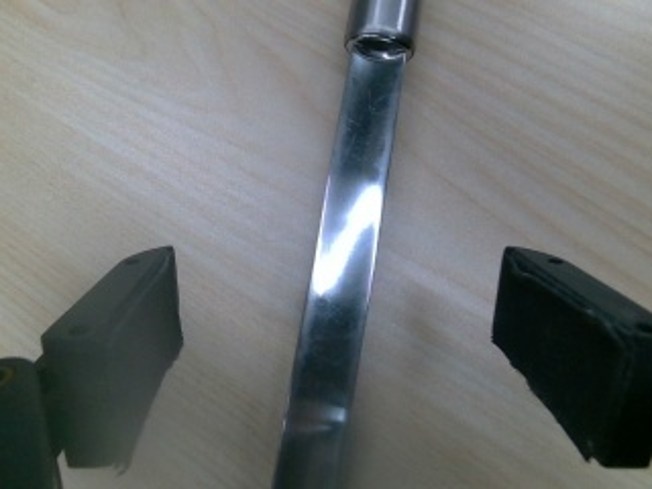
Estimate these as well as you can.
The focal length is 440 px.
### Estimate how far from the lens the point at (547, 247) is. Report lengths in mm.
141 mm

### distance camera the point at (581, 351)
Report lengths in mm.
75 mm

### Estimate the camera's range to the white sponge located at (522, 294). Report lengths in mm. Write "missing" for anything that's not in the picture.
missing

